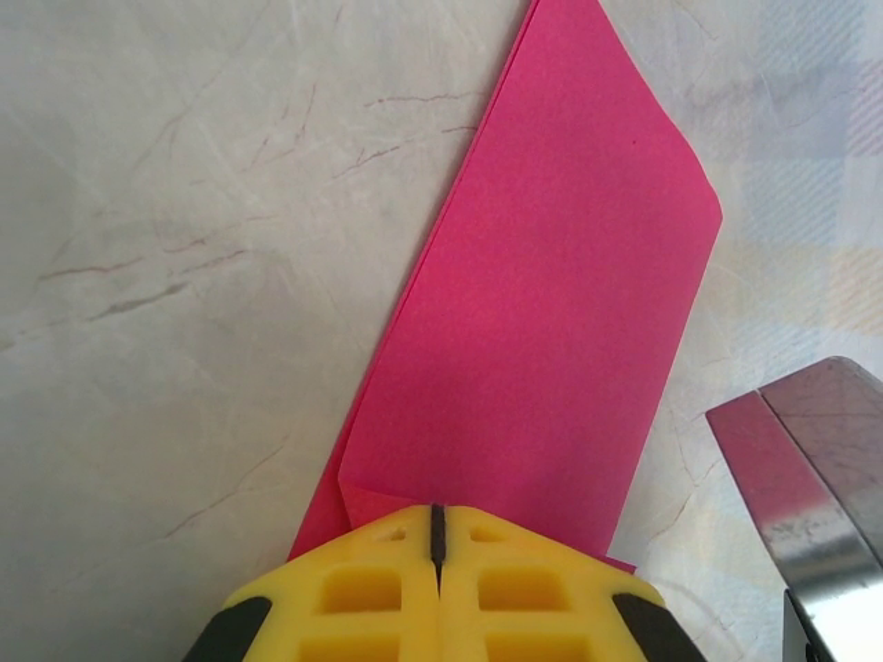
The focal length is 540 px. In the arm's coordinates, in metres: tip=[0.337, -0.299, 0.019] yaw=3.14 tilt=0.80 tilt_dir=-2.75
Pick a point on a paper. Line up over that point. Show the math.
Paper: at (507, 400)
Where the gripper would land: (427, 531)
Gap right in the image: about 0.019 m
Gap up in the image: about 0.020 m
Image right, in the arm's axes = (cos(yaw), sin(yaw)) = (cos(3.14), sin(3.14)) = (-1.000, 0.002)
Image up, in the arm's axes = (-sin(yaw), cos(yaw)) = (-0.002, -1.000)
Move = gap right * image right + gap up * image up = 0.019 * (-1.000, 0.002) + 0.020 * (-0.002, -1.000) = (-0.019, -0.020) m
Goal = tip + move = (0.337, -0.299) + (-0.019, -0.020) = (0.318, -0.319) m
Length of the move = sqrt((-0.019)^2 + (-0.020)^2) = 0.028 m
Lined up before the move (within 0.02 m)? 0.028 >= 0.02, so no
